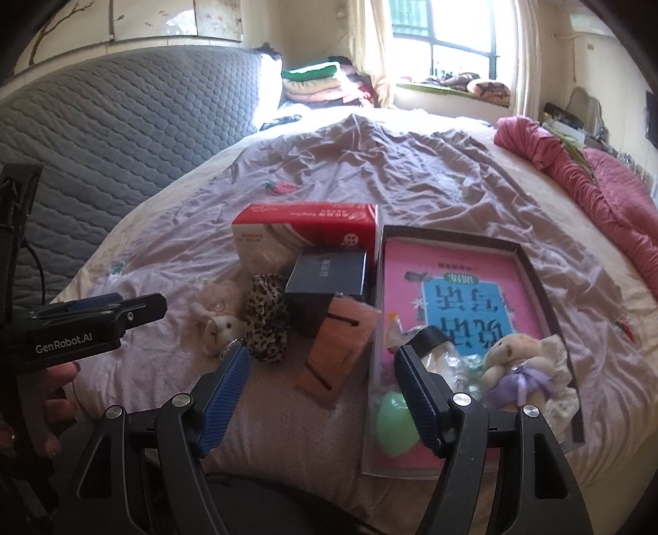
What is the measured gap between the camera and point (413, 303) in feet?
0.906

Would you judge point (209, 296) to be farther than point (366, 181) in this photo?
No

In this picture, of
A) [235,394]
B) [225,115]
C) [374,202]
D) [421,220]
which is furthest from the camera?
[225,115]

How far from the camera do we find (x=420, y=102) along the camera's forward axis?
2.135 metres

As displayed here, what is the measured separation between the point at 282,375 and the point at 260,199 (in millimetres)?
389

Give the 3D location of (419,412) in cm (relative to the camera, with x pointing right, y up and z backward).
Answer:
(3.5, -4.7, -7.9)

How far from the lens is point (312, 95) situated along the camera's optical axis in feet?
4.859

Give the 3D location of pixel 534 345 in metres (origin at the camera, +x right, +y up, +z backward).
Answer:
(0.178, -0.054, -0.156)

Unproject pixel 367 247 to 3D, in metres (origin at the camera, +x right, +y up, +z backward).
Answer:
(0.047, 0.038, -0.274)

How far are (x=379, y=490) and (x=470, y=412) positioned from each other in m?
0.157

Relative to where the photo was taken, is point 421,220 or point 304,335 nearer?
point 304,335

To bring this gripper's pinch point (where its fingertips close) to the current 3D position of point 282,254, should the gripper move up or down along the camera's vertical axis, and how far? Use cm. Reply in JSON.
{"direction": "up", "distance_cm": 6.6}

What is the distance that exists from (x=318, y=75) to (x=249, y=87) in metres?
0.654

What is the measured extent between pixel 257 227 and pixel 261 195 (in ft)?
0.852

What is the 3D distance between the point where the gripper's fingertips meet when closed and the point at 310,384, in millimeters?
102

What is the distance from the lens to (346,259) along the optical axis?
10.12 inches

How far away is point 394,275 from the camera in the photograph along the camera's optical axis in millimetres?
306

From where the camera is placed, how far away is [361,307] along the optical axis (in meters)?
0.210

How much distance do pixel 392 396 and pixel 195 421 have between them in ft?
0.487

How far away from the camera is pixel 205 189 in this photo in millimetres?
538

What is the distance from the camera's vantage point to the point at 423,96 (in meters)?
2.088

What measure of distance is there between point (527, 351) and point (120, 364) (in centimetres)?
44.0

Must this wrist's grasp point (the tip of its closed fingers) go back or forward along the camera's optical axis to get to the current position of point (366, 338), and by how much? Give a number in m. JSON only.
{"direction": "forward", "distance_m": 0.076}

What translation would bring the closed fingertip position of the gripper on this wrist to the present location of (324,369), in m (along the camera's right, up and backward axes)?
(-0.001, -0.039, -0.080)

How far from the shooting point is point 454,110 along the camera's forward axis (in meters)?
2.073

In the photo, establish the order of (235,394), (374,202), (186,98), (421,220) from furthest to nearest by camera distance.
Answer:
1. (186,98)
2. (374,202)
3. (421,220)
4. (235,394)

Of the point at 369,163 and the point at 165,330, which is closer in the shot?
the point at 165,330
